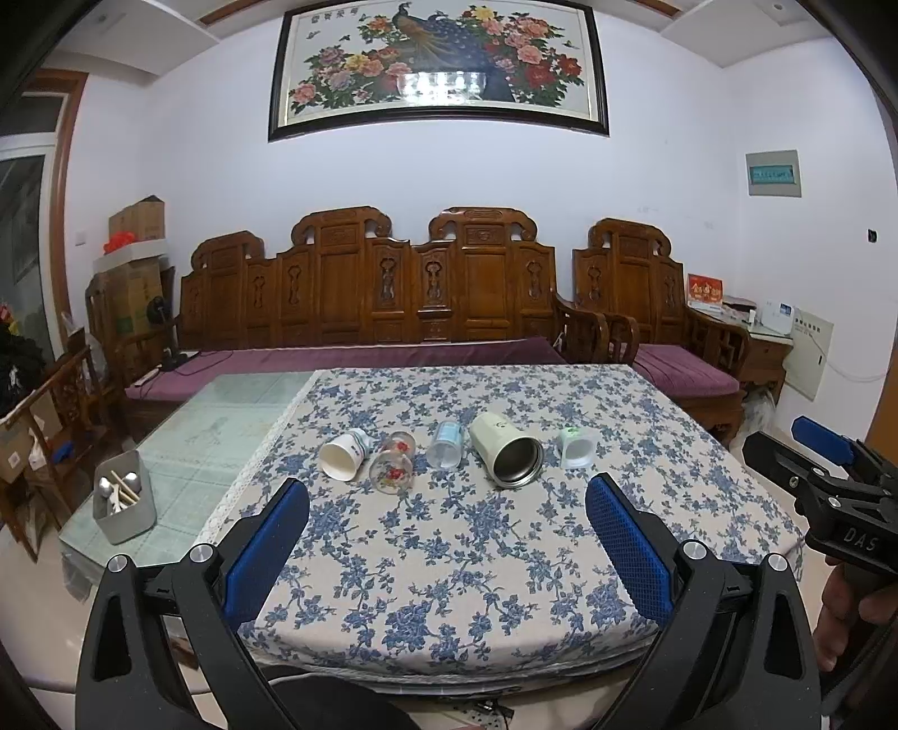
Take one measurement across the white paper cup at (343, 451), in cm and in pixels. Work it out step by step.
True span ≈ 6.3 cm
Endpoints: (329, 442), (361, 464)
Span in the image = √((361 - 329)² + (464 - 442)²) = 39 px
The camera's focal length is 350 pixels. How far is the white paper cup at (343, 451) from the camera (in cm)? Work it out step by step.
Depth = focal length × true span / span in the image = 350 × 6.3 / 39 = 56.5 cm
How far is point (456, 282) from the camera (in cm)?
160.4
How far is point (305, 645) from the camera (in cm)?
27.5
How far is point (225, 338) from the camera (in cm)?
162.5
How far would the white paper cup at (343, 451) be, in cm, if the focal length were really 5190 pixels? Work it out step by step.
Depth = focal length × true span / span in the image = 5190 × 6.3 / 39 = 838.4 cm
